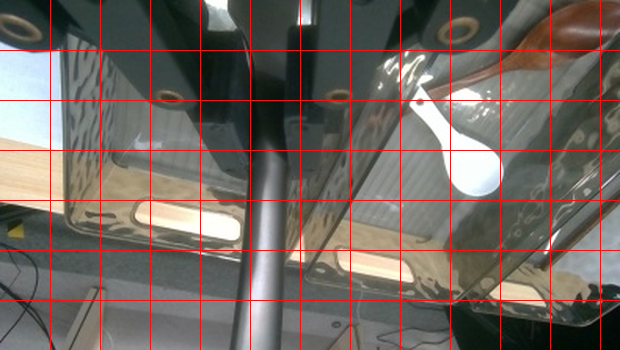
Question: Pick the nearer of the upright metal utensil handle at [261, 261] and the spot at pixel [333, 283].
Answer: Pretty sure it's the upright metal utensil handle at [261, 261].

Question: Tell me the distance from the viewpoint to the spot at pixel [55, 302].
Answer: Approximately 1425 mm.

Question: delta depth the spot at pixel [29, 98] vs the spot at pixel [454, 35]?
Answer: The gap is 185 mm.

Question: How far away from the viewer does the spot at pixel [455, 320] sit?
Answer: Around 1435 mm.

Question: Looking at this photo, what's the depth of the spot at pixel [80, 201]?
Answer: Looks like 229 mm.

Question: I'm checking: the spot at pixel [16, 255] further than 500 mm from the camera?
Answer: Yes.

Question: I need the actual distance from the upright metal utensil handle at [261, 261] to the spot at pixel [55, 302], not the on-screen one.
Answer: They're about 1796 mm apart.

